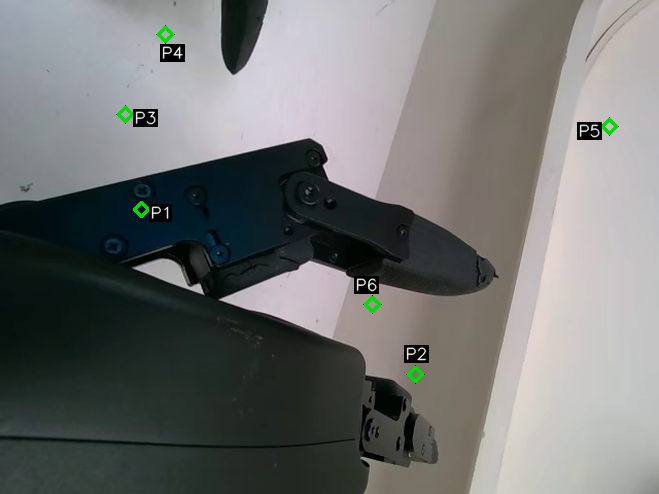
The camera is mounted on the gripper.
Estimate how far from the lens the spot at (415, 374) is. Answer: About 75 centimeters.
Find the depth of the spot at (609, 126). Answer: 88 centimeters.
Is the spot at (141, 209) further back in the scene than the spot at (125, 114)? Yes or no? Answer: No.
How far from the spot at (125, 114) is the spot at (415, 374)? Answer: 65 centimeters
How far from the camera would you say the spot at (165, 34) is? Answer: 25 centimeters, roughly.
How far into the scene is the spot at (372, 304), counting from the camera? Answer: Maybe 75 centimeters.
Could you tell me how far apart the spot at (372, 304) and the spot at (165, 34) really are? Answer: approx 58 centimeters
